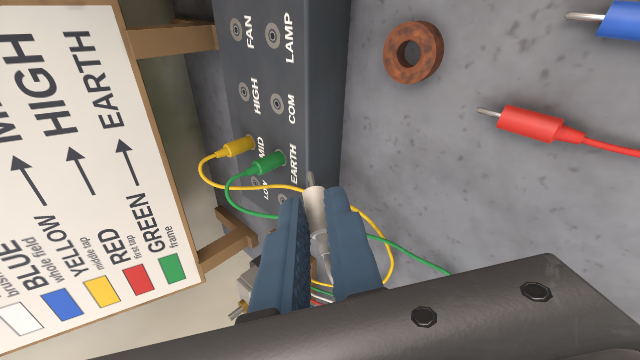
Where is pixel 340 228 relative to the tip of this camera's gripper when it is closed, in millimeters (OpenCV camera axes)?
(10, 3, -42)

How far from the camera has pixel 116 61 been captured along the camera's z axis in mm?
259

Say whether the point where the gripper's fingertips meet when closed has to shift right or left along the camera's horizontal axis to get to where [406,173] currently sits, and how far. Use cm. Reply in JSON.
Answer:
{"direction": "right", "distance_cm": 6.9}

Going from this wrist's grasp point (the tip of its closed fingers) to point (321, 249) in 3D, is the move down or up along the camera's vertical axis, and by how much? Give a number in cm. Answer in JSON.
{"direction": "down", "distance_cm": 1.9}

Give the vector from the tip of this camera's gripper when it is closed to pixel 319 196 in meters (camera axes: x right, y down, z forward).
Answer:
(0.002, -0.006, 0.001)

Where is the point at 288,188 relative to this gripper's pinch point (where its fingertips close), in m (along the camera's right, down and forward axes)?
(-0.025, -0.008, 0.092)

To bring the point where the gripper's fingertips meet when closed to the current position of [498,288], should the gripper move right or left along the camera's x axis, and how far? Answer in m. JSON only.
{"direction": "right", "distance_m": 0.036}

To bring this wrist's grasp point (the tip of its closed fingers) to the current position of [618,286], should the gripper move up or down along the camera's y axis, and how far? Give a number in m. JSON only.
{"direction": "down", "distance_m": 0.043}

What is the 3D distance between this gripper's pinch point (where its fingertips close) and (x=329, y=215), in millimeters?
30

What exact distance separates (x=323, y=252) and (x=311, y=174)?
1.81 inches

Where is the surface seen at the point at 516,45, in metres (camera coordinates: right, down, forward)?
(0.100, -0.068, 0.146)

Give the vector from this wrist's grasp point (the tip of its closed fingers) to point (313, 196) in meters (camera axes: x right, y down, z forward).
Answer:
(-0.002, -0.006, 0.001)

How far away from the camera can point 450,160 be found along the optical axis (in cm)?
19.4

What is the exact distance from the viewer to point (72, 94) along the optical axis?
257 mm

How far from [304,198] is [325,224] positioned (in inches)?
0.80

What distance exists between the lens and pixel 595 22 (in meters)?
0.120

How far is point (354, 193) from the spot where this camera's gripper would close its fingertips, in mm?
124

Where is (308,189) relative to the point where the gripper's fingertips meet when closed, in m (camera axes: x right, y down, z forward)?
(-0.004, -0.010, 0.004)

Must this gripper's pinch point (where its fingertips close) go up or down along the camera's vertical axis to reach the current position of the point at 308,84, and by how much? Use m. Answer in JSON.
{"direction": "up", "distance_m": 0.080}
